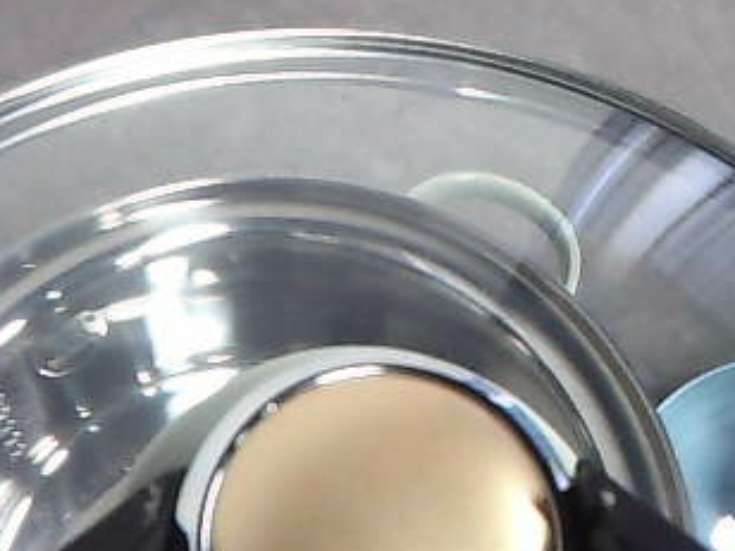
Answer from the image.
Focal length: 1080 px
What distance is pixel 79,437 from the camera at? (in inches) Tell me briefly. The z-distance from the camera to pixel 79,437 is 7.2 in.
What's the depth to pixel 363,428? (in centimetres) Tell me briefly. The camera is separated from pixel 363,428 by 11.3 cm.
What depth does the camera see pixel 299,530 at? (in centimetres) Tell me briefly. Measured from the camera, pixel 299,530 is 10.8 cm away.
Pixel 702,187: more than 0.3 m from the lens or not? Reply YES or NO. NO.
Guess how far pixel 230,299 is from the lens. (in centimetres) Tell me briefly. The depth of pixel 230,299 is 18.9 cm.
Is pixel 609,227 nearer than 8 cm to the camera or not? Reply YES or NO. NO.
